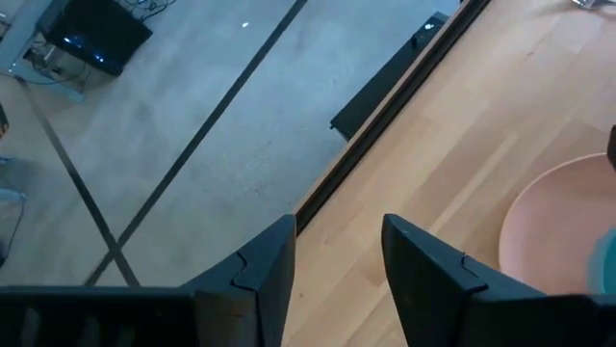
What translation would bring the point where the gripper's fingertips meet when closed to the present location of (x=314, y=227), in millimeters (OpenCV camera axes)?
(-5, 64, 395)

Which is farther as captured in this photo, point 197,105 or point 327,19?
point 197,105

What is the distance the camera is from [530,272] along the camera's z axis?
0.366 m

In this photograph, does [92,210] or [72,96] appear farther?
[72,96]

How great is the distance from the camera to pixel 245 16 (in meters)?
1.869

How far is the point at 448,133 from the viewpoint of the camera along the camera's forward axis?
462mm

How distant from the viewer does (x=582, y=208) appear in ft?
1.217

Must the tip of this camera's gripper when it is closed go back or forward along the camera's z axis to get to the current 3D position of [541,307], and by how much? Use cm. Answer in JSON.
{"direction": "back", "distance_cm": 6.8}

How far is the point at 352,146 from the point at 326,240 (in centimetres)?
15.5

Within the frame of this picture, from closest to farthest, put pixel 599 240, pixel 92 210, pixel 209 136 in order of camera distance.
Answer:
pixel 599 240 < pixel 209 136 < pixel 92 210

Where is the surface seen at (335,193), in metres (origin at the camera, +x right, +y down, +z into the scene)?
(0.040, 0.027, 0.507)

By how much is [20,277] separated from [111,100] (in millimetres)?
1301

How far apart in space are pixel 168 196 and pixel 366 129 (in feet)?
4.919

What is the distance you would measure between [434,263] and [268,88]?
1.680 m

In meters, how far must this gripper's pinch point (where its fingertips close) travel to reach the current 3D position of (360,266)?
0.374

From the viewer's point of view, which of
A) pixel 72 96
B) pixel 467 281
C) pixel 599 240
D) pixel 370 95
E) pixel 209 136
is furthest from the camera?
pixel 72 96

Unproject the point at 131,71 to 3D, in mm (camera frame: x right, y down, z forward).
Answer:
(-1254, -731, 2157)

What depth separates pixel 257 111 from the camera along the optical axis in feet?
5.377

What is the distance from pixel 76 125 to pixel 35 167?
0.472m

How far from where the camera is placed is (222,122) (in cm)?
170.9

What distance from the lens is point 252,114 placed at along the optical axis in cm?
164.7

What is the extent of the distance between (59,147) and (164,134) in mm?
1033

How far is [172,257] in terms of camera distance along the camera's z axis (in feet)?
5.177

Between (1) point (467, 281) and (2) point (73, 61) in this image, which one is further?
(2) point (73, 61)

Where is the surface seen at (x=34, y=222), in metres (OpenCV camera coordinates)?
(-1.914, 0.315, 2.131)

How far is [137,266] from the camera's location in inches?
65.03

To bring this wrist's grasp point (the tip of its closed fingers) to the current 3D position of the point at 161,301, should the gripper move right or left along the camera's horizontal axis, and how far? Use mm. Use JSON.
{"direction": "left", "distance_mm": 27}
